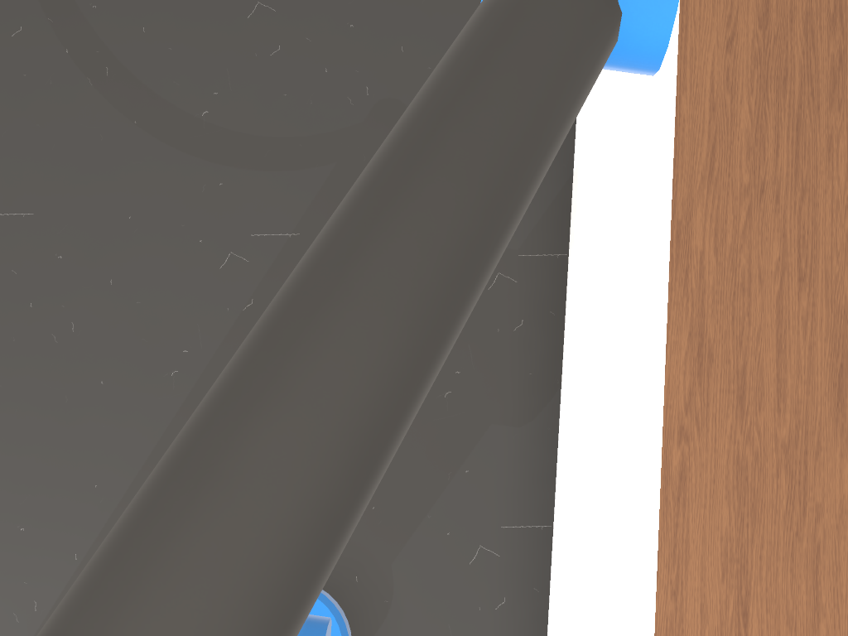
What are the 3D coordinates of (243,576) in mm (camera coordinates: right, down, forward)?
(-37, 53, 245)

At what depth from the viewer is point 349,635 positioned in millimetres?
739

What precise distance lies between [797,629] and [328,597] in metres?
0.968

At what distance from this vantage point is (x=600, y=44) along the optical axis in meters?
0.395

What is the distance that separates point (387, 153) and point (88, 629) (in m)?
0.159

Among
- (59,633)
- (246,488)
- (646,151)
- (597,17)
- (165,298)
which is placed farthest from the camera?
(165,298)

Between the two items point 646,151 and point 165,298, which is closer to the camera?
point 646,151

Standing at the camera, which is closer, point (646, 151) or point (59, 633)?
point (59, 633)

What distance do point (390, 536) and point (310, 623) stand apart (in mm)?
180

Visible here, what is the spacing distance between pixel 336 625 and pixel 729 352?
0.980 m

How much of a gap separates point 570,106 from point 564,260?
17.32 inches

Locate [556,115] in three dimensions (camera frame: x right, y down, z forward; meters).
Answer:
(0.041, -0.062, 0.366)

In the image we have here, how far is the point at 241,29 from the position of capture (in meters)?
0.841

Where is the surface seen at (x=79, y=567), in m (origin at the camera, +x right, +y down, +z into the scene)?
(-0.222, 0.161, 0.771)

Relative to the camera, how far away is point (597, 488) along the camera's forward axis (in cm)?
59.7

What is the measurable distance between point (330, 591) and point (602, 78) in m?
0.364

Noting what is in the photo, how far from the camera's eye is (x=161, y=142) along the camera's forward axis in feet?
2.707

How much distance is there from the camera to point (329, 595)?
2.484ft

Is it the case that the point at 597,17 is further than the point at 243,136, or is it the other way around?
the point at 243,136

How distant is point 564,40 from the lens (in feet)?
1.239

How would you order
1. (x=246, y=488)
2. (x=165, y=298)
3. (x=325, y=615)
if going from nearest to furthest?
(x=246, y=488), (x=325, y=615), (x=165, y=298)

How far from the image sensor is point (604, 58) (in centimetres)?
40.4

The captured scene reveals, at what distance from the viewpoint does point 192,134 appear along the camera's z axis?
82.6cm
